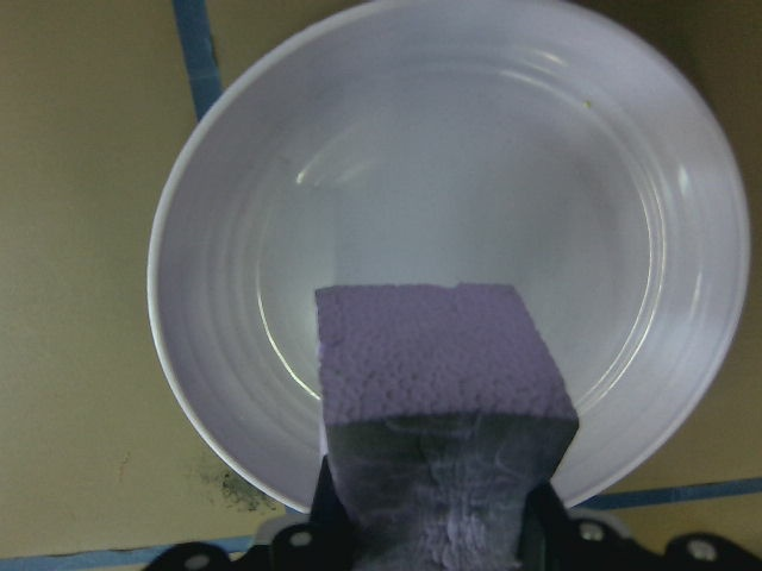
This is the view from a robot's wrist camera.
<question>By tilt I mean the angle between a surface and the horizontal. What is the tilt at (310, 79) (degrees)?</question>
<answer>47 degrees</answer>
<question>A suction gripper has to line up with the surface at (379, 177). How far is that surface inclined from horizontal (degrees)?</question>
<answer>2 degrees</answer>
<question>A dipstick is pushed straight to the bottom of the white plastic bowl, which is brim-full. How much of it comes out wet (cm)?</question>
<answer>2.3 cm</answer>
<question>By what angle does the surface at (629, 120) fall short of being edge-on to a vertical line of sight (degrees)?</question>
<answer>48 degrees</answer>
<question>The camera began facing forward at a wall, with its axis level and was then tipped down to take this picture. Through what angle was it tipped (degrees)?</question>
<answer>66 degrees</answer>
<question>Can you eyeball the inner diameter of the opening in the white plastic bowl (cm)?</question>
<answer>18.8 cm</answer>
